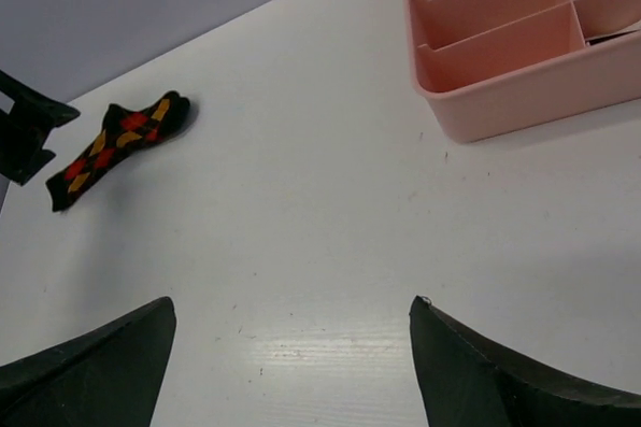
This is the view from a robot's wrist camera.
[INFO] fingertip-to-pink compartment tray seen at 488,54 lateral offset: 16.1 cm to the right.
[INFO] the pink compartment tray seen at 488,54 z-depth: 36.0 cm.
